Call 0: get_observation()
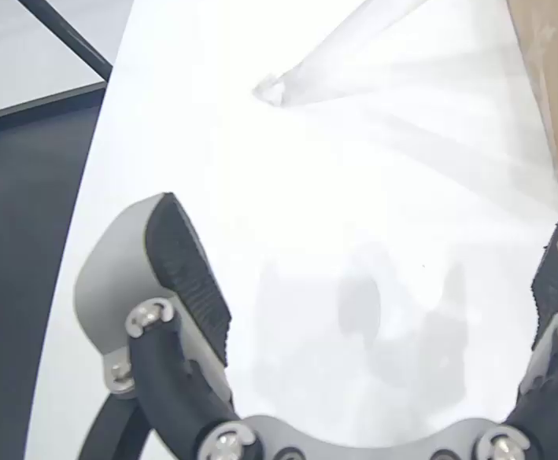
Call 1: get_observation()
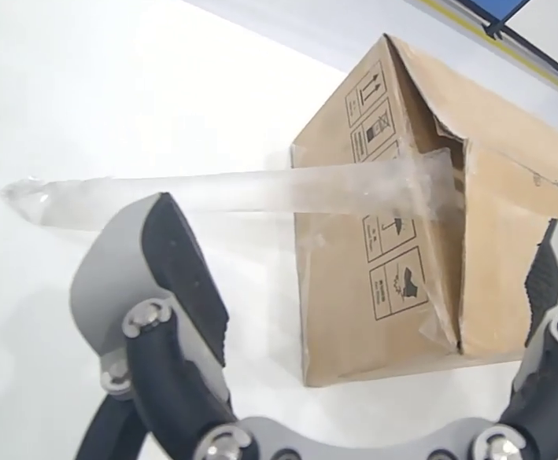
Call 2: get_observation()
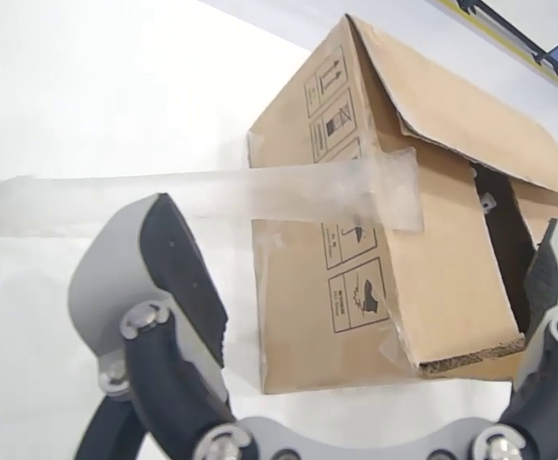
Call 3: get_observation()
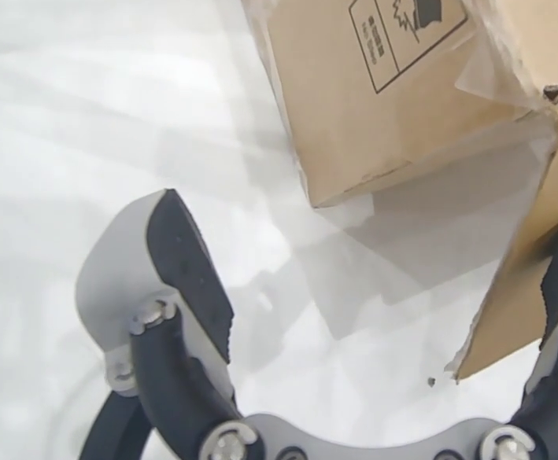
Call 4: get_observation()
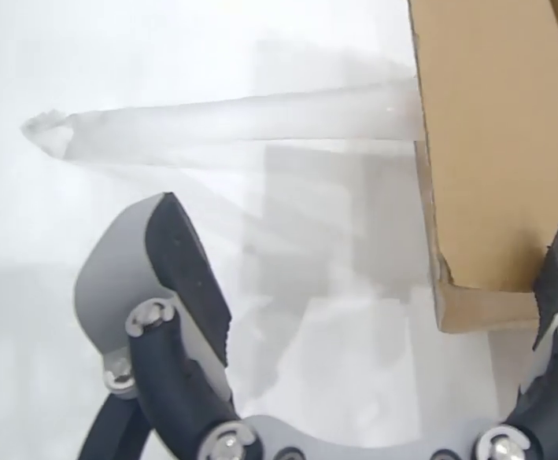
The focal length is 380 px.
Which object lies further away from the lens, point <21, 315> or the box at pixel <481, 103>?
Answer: Point <21, 315>
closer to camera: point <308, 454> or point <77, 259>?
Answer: Point <308, 454>
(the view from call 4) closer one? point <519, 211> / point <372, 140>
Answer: Point <519, 211>
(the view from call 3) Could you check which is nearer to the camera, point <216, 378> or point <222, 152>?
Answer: Point <216, 378>
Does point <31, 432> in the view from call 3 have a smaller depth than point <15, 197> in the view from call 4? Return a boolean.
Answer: True
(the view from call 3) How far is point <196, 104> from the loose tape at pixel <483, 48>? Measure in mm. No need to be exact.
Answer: Approx. 168 millimeters
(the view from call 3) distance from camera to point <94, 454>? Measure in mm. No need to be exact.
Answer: Approx. 86 millimeters
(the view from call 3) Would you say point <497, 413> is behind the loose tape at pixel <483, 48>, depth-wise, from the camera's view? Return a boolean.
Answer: True
